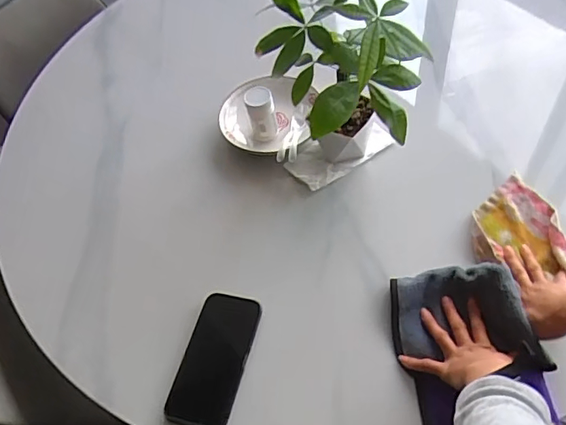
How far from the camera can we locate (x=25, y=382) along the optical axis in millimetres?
750

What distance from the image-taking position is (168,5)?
46.47 inches

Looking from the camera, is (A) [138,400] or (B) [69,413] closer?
(A) [138,400]

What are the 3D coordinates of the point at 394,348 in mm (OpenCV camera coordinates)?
(144, 175, 628)

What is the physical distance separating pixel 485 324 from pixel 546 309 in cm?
8.3

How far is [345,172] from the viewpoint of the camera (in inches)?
30.84

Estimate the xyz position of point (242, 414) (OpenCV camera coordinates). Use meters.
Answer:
(-0.047, 0.243, 0.608)

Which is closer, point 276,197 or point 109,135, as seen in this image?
point 276,197

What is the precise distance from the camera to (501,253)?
0.669 metres

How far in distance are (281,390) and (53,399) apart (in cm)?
36.2

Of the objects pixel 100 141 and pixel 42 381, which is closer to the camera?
pixel 42 381

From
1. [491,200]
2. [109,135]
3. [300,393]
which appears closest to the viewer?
[300,393]

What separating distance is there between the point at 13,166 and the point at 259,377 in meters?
0.609

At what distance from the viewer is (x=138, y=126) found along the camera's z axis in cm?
90.4

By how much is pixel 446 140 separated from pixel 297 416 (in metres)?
1.744

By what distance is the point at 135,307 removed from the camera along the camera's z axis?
0.691 m

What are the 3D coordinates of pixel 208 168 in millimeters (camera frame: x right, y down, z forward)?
(-113, -68, 780)

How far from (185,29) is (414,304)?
0.976 m

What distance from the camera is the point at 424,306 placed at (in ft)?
2.095

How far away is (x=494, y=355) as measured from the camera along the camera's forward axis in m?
0.550

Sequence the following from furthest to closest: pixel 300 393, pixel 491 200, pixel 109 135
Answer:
pixel 109 135 > pixel 491 200 > pixel 300 393

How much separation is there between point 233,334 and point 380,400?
850mm

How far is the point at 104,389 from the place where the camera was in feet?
2.112
